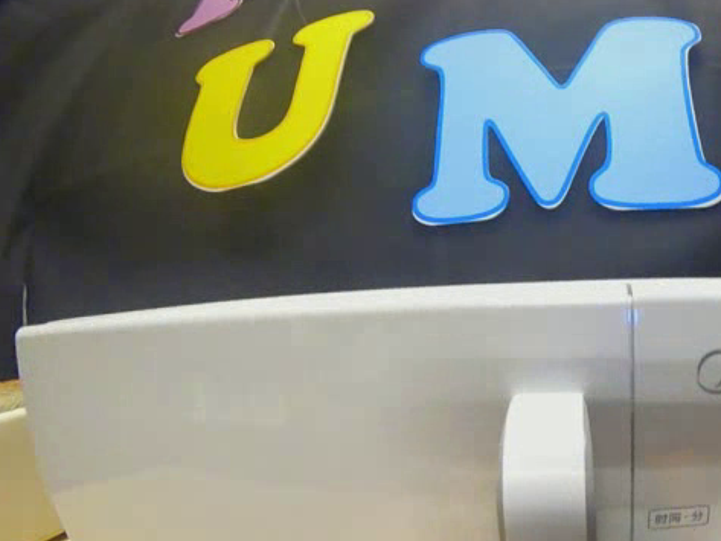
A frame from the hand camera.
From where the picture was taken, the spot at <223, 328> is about 15.8 centimeters away.
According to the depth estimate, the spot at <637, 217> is 43.7 centimeters from the camera.
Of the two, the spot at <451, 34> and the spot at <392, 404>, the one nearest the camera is the spot at <392, 404>.
